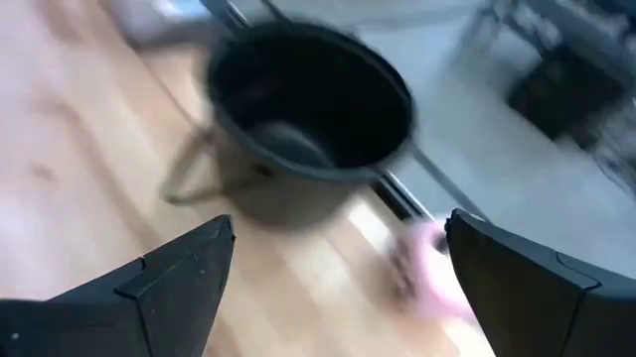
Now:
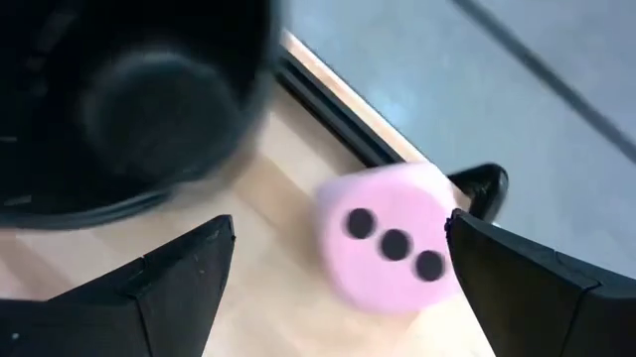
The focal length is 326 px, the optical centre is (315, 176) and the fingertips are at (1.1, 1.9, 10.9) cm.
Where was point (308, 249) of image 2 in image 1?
[378, 289]
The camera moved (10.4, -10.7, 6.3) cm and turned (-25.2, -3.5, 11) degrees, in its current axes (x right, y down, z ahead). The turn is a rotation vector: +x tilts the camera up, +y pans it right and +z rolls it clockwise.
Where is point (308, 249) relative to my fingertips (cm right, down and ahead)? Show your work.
Same point in image 1: (378, 289)
Lens distortion: small
With the camera's turn undone = (378, 289) rotated by (25.2, 3.5, -11) degrees = (402, 127)
Parallax in y = 127 - 249 = -122 px
Pixels from centre = 127 - 176 = -49 px
Depth = (focal length × move down - pixels from centre × move ahead) / parallax = (326 × (-10.7) - (-49) × 6.3) / (-122) = (-3488.2 - (-308.7)) / (-122) = -3179.5 / (-122) = 26.1 cm
Right of the camera = (x - centre x) × depth / focal length = (308 - 315) × 26.1 / 326 = -0.6 cm
Down from the camera = (y - centre y) × depth / focal length = (249 - 176) × 26.1 / 326 = 5.8 cm
From the fingertips = (right, down, depth) - fingertips = (-0.6, 5.8, 26.1) - (1.1, 1.9, 10.9) = (-1.7, 3.9, 15.2) cm
Between the fingers? no
